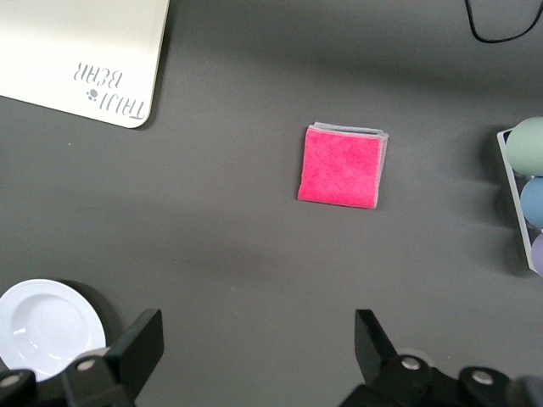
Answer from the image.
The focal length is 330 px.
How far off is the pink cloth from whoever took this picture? 50.1 centimeters from the camera.
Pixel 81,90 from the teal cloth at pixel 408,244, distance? I can't spot any teal cloth.
